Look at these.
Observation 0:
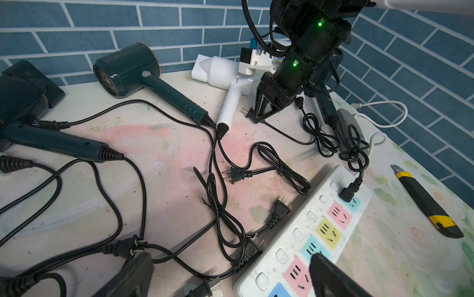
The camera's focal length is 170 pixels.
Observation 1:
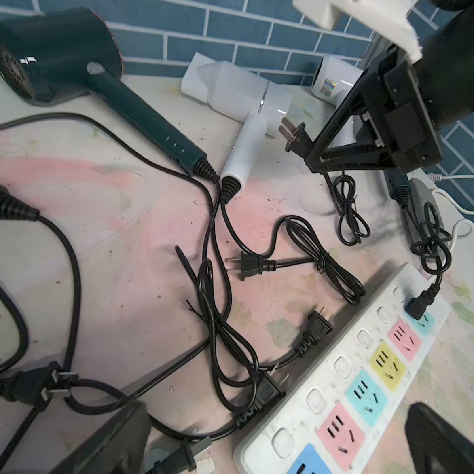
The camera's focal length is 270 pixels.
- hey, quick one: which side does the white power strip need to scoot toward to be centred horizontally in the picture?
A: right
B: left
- B
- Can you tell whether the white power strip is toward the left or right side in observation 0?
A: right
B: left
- A
